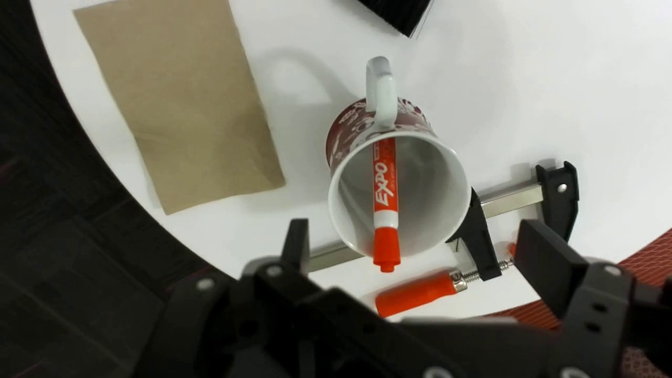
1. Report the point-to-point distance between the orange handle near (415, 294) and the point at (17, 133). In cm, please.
~120 centimeters
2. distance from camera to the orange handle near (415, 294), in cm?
~39 centimeters
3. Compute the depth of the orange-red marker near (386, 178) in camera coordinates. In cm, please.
~27 centimeters
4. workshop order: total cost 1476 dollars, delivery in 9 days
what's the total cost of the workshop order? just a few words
1476 dollars
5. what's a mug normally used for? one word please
drinking
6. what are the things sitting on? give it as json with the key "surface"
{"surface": "white table"}
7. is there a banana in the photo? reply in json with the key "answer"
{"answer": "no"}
